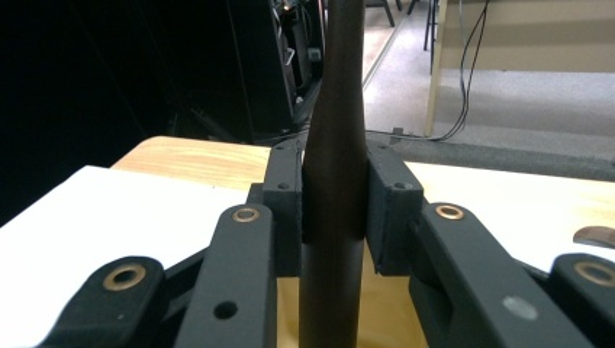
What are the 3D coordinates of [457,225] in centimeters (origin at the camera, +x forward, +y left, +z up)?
(7.0, -3.4, -1.2)

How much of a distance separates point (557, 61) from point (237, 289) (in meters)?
1.47

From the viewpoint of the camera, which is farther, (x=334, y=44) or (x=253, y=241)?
(x=334, y=44)

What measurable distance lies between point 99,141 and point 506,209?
118.3 centimetres

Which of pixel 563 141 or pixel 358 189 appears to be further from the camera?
pixel 563 141

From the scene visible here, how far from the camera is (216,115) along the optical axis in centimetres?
133.4

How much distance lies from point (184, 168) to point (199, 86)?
0.96 m

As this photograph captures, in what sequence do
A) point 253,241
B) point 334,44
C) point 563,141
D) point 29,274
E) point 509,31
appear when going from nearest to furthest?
point 253,241
point 334,44
point 29,274
point 509,31
point 563,141

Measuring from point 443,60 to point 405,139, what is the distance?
0.40 m

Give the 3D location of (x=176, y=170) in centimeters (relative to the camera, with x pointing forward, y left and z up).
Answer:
(40.0, 16.6, 0.4)

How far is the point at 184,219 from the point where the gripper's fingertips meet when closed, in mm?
237

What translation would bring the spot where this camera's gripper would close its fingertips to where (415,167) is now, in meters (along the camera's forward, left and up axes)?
(0.233, -0.110, 0.013)

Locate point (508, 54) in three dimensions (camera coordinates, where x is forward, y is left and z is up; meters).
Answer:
(1.134, -0.730, 0.433)

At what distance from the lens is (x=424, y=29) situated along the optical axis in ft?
8.60

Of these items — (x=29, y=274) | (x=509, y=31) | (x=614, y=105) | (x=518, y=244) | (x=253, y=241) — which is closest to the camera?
(x=253, y=241)

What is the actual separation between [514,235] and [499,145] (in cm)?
133.3

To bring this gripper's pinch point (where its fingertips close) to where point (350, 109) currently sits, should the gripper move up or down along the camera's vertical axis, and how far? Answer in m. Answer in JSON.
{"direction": "up", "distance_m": 0.025}

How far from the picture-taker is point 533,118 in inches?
58.43

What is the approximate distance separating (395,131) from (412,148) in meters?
0.15

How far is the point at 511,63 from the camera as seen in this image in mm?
1151

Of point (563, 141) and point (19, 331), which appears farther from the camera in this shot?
point (563, 141)

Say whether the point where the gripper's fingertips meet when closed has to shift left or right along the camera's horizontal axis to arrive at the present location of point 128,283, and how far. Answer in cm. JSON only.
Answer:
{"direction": "left", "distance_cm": 4.2}

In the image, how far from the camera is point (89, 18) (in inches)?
38.14

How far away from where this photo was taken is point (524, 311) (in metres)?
0.05

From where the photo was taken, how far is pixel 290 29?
149.9 centimetres

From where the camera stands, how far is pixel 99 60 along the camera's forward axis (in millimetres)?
1017

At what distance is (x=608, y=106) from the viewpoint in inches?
57.79
